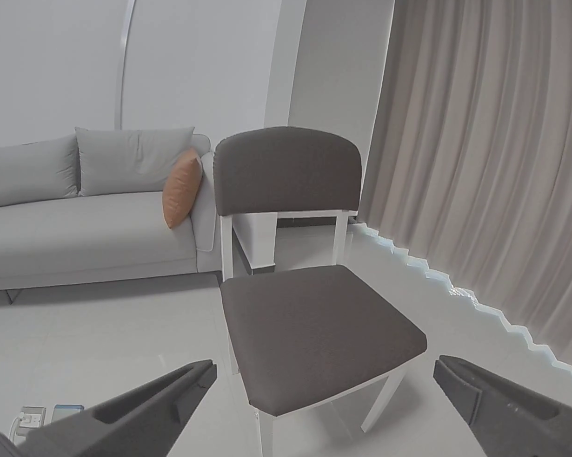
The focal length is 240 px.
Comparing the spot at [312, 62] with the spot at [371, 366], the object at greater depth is the spot at [312, 62].
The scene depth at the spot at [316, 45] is 1.6 meters.
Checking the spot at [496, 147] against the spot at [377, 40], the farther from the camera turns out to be the spot at [377, 40].
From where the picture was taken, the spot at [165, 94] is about 1.4 meters away.
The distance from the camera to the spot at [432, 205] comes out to 1.6 meters.
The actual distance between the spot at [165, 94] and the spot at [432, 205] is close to 2.0 meters.
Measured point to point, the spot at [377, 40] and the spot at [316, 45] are 0.6 meters apart.
